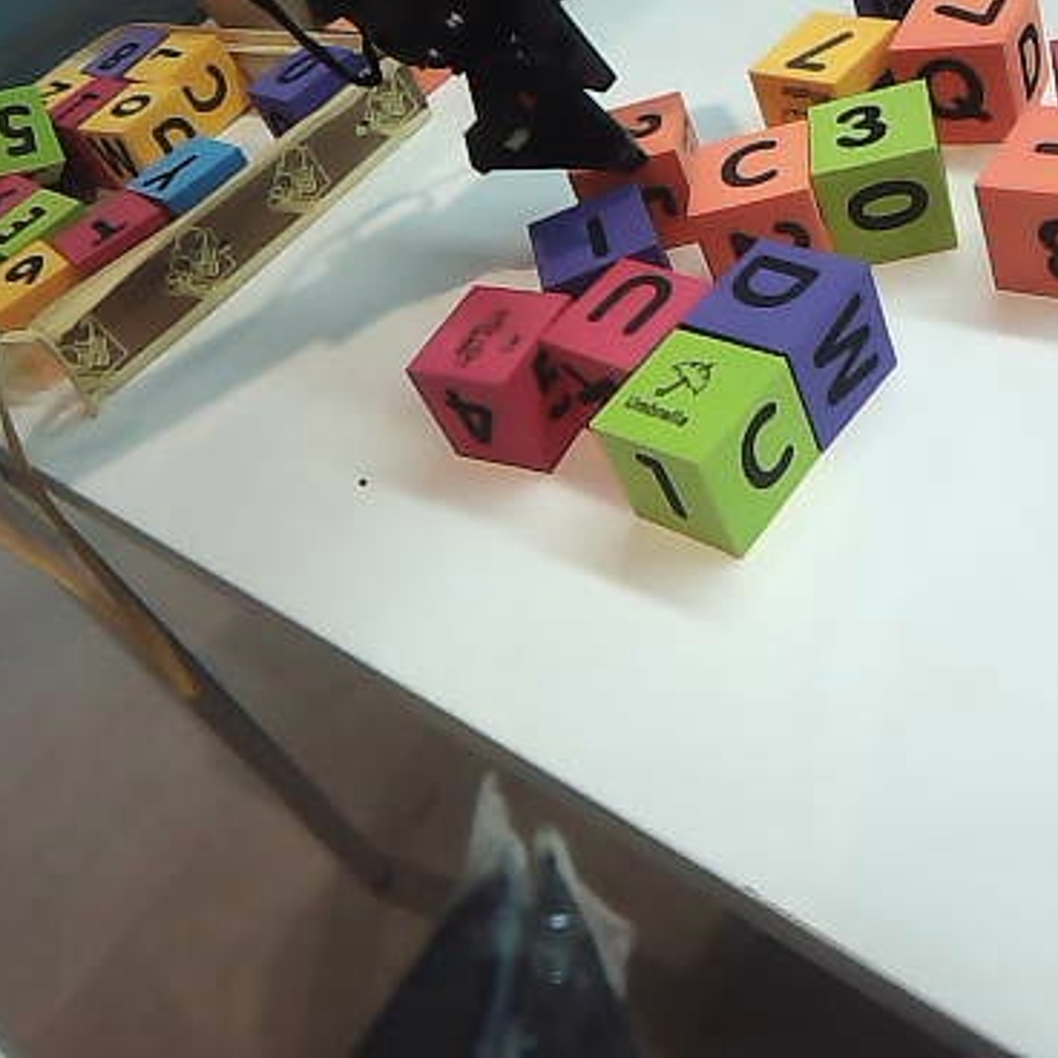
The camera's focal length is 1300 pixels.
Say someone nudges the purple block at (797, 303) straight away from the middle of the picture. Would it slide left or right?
Right.
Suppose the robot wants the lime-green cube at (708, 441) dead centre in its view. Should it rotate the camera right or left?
Right.
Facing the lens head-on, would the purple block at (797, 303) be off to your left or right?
Left.
